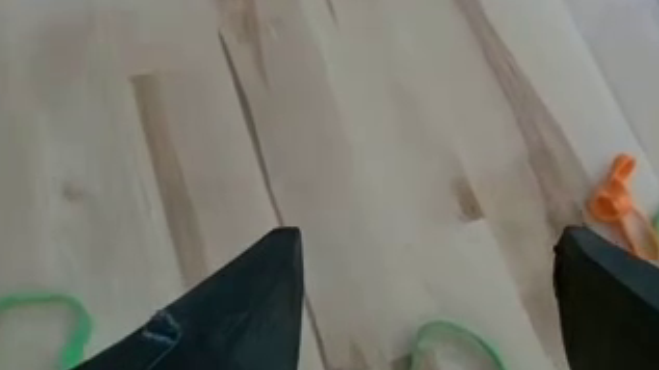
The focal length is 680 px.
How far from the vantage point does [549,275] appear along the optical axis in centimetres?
28.8

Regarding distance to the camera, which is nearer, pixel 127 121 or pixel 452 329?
pixel 452 329

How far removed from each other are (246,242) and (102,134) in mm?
80

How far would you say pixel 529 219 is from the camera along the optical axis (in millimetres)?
297

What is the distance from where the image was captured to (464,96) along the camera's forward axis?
1.040 feet

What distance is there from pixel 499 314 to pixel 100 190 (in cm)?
17.5

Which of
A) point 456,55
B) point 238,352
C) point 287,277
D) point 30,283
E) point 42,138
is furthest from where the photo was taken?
point 456,55

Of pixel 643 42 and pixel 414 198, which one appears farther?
pixel 643 42

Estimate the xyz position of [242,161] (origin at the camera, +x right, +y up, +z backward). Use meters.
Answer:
(-0.038, 0.011, -0.299)

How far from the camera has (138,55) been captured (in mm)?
314

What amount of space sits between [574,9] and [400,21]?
9.4 centimetres

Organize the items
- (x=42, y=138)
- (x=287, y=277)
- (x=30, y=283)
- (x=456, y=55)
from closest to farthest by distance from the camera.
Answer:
1. (x=287, y=277)
2. (x=30, y=283)
3. (x=42, y=138)
4. (x=456, y=55)

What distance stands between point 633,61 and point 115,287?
26.7 centimetres

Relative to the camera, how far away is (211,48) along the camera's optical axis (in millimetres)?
317

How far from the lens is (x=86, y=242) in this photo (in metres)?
0.282

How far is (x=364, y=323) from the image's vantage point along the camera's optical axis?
10.91 inches

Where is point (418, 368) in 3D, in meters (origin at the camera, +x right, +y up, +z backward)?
(0.036, -0.073, -0.271)

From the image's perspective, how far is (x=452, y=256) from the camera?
28.9cm

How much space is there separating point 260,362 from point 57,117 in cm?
25.3

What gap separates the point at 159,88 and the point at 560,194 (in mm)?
189

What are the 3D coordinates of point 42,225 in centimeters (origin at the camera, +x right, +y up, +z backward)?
(-11.6, -1.6, -28.3)

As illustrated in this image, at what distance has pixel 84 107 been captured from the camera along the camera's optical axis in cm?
30.3
